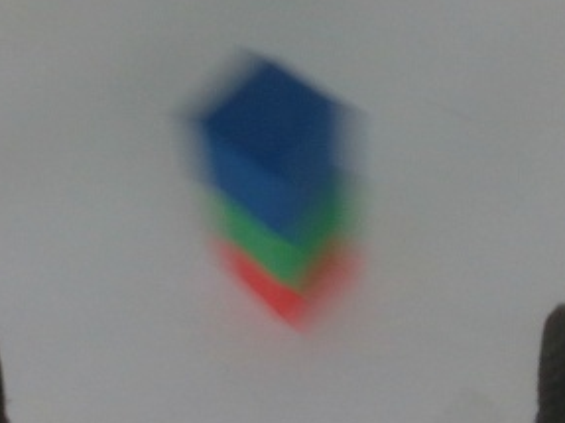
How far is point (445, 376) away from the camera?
18.71 inches

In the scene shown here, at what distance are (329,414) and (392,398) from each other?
0.034m

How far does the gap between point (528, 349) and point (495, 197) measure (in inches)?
3.74

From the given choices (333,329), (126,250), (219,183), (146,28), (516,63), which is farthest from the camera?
(146,28)

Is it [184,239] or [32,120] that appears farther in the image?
[32,120]

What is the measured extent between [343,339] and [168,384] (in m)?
0.098

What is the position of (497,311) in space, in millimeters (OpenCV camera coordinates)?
(117, 54, 492)

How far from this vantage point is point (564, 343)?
0.110 m

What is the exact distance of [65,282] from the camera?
0.521 m

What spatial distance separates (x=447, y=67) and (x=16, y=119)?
11.35 inches

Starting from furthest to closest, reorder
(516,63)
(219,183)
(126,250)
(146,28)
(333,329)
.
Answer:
(146,28), (516,63), (126,250), (333,329), (219,183)

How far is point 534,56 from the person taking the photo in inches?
22.94

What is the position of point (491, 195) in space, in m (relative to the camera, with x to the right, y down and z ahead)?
(0.123, -0.010, 0.531)

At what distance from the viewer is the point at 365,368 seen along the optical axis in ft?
1.576

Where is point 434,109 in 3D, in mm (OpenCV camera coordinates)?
(96, -65, 567)

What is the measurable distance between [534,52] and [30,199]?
33.9 centimetres

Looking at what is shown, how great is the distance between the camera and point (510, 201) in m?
0.527

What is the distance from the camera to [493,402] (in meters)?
0.467

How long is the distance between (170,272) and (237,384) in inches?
3.16

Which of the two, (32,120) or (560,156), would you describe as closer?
(560,156)

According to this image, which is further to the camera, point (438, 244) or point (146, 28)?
point (146, 28)

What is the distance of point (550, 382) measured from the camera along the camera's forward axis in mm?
116

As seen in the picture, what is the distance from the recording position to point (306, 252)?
44.5cm
